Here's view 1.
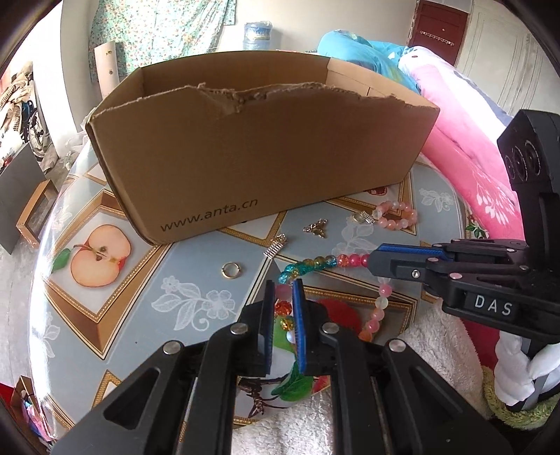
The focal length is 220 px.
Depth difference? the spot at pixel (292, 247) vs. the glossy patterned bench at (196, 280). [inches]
1.0 inches.

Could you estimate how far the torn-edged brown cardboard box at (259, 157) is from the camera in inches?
5.2 inches.

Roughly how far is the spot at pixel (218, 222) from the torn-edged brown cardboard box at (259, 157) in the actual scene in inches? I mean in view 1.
2.5 inches.

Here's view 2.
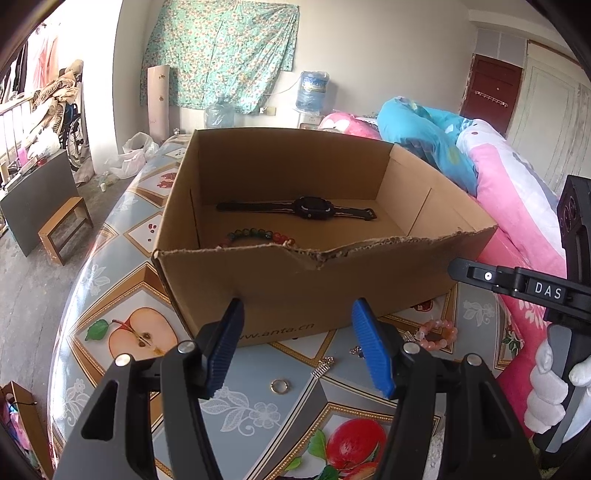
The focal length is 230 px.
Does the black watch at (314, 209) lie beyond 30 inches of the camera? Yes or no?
No.

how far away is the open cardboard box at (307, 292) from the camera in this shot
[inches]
5.3 inches.

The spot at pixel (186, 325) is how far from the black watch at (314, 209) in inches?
9.0 inches.

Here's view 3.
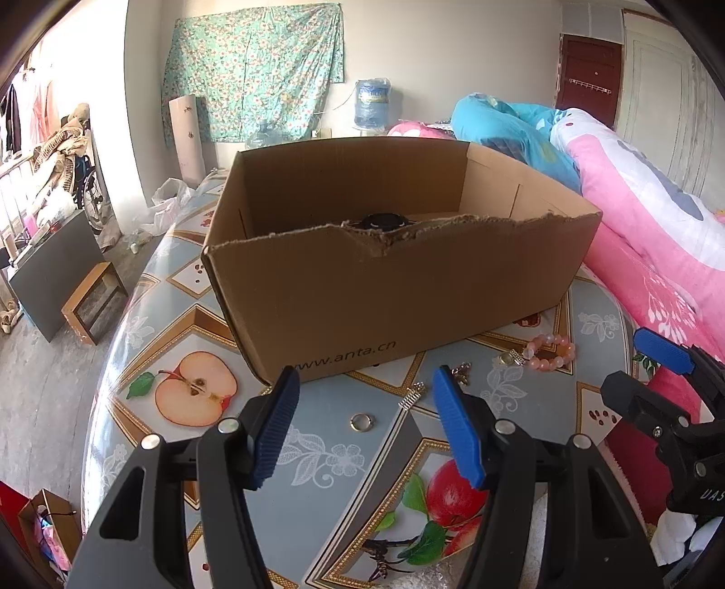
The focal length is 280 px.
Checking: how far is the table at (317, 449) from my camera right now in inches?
6.0 inches.

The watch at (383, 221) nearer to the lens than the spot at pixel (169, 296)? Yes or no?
No.

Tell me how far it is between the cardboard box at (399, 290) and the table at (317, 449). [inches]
4.2 inches.

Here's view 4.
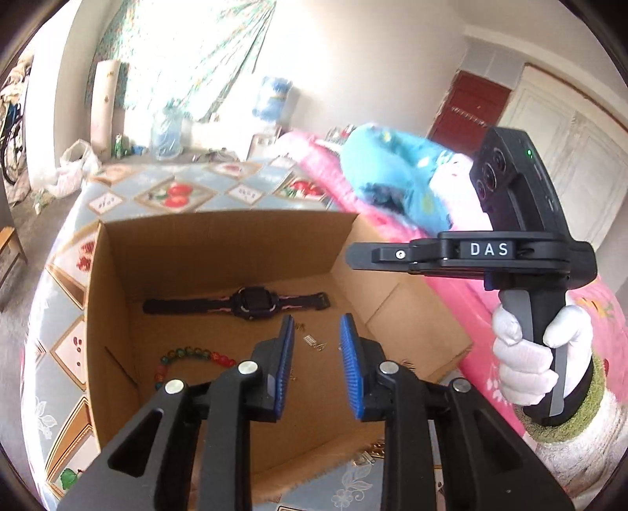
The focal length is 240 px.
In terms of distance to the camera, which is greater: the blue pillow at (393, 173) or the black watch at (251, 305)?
The blue pillow.

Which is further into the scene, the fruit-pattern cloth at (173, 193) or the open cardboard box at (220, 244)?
The fruit-pattern cloth.

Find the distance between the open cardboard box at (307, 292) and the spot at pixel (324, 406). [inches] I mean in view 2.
3.9 inches.

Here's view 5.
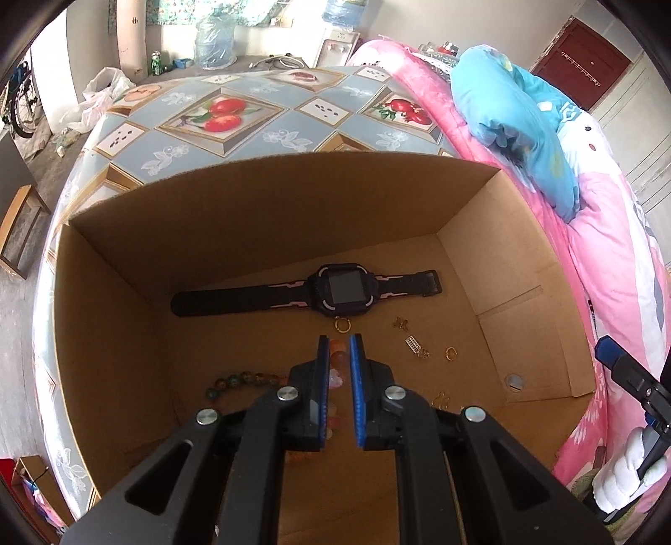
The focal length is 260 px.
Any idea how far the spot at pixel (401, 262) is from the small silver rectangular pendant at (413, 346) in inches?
3.1 inches.

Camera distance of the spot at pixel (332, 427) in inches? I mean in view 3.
6.5 inches.

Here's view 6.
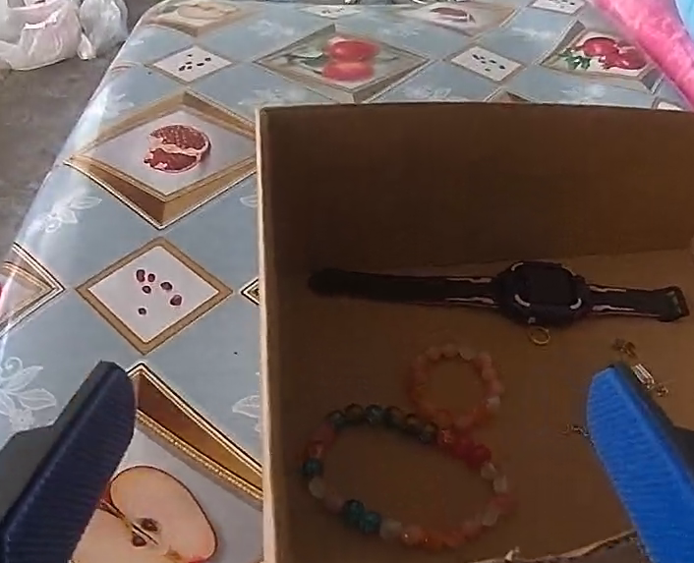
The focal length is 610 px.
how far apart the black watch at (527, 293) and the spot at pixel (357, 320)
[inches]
3.9 inches.

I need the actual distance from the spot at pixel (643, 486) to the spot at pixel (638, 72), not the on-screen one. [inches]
22.7 inches.

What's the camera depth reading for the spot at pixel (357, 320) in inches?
13.1 inches.

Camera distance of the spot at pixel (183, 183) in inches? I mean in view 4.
17.0 inches.

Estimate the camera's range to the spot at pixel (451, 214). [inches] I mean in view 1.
8.5 inches.

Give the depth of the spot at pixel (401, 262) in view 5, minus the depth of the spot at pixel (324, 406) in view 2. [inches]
3.7 inches.

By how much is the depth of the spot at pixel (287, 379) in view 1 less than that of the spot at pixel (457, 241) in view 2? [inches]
1.5 inches.

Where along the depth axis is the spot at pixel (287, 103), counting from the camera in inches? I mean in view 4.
67.4 inches.

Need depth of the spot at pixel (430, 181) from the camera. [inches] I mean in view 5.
6.5 inches.

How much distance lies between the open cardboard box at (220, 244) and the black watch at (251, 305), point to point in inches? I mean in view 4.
3.1 inches.

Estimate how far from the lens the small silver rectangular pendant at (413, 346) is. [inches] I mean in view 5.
8.3 inches.

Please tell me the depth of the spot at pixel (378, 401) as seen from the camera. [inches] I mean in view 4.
2.6 inches.

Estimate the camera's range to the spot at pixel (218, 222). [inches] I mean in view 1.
6.5 inches.

